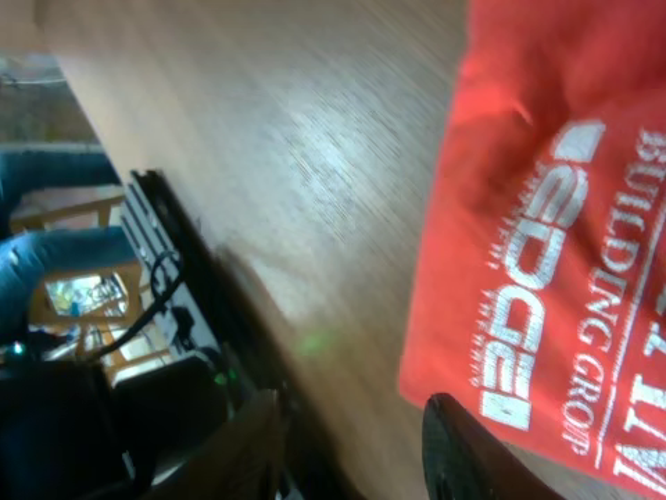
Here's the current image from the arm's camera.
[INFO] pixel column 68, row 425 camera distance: 8.8 inches
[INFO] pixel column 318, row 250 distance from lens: 10.3 inches
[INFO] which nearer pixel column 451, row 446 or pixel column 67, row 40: Pixel column 451, row 446
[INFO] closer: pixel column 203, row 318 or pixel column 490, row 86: Pixel column 490, row 86
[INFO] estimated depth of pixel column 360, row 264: 9.4 inches
